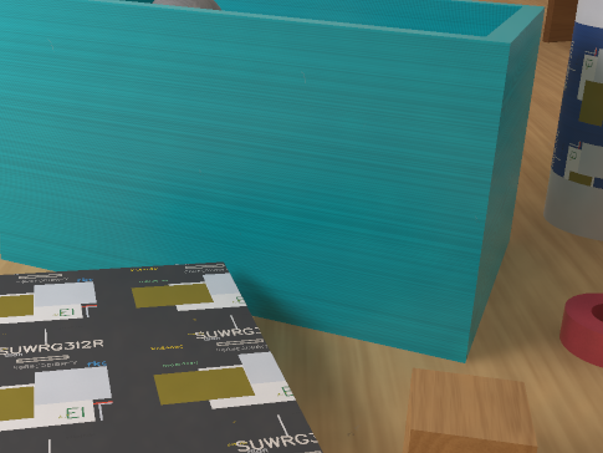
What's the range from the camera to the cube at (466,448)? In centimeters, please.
Roughly 31.7cm.
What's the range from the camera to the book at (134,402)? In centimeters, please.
Roughly 34.3cm.
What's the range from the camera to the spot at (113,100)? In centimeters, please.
Roughly 48.2cm.
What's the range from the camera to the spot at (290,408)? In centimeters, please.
Roughly 34.7cm.
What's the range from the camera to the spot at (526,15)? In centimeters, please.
Roughly 51.8cm.
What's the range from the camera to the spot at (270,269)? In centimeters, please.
Roughly 48.2cm.
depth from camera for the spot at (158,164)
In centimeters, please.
Roughly 48.5cm.
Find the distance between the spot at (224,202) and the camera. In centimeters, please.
Roughly 47.8cm.
